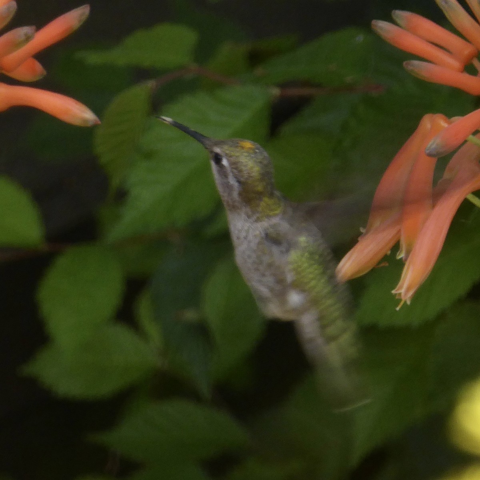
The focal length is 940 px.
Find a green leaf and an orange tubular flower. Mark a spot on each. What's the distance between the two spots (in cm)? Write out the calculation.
Green leaf: at (185, 160), depth: about 30.5 cm
Orange tubular flower: at (397, 203), depth: about 21.2 cm
Difference in the image plane: about 5.6 cm
Depth difference = 30.5 - 21.2 = 9.3 cm
Straight-line distance = sqrt(difference in the image plane^2 + depth difference^2) = sqrt(5.6^2 + 9.3^2) = 10.9 cm
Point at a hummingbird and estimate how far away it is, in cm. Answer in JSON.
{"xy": [287, 265], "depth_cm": 27.0}
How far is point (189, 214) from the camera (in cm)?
30.0
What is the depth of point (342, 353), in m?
0.273
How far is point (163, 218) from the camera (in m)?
0.301
